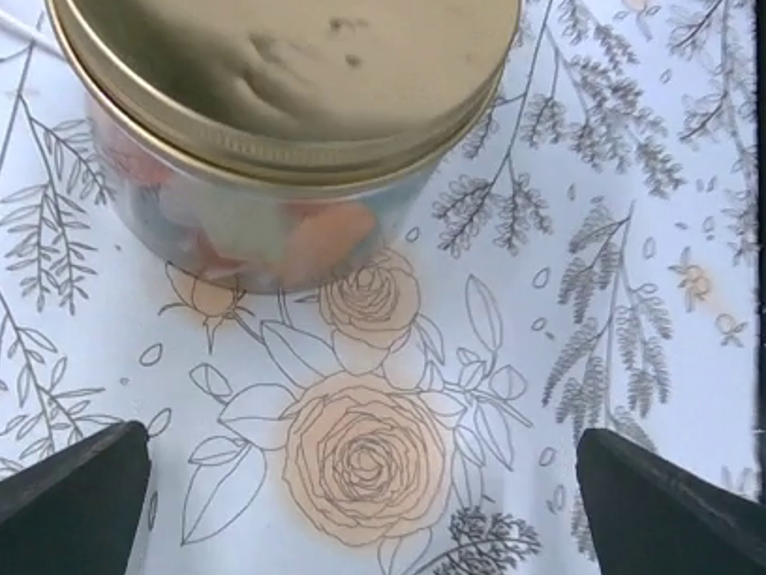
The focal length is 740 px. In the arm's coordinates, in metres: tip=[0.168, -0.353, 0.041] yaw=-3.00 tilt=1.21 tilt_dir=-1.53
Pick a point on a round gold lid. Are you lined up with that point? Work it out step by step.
Round gold lid: at (284, 36)
Spot straight below the gripper: (337, 462)
Error right in the image ~ -0.024 m
Error up in the image ~ 0.055 m
Image right, in the arm's axes = (cos(yaw), sin(yaw)) = (cos(-3.00), sin(-3.00)) = (-0.990, -0.141)
Image up, in the arm's axes = (-sin(yaw), cos(yaw)) = (0.141, -0.990)
Move = error right * image right + error up * image up = -0.024 * (-0.990, -0.141) + 0.055 * (0.141, -0.990) = (0.032, -0.051) m
Goal = tip + move = (0.168, -0.353) + (0.032, -0.051) = (0.200, -0.404) m
Distance to move = sqrt(0.032**2 + (-0.051)**2) = 0.060 m
Lined up (within 0.02 m)? 0.060 >= 0.02, so no
